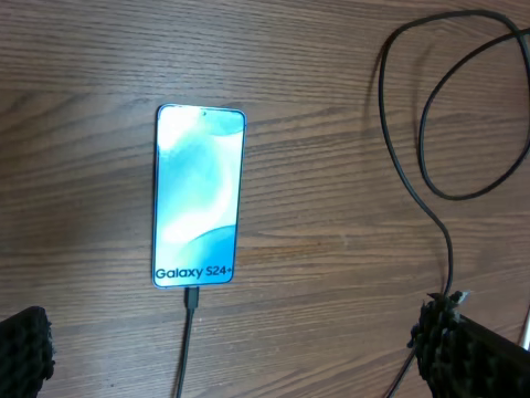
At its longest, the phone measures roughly 15.7 centimetres.
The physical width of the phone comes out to 7.4 centimetres.
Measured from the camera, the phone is 29.9 centimetres away.
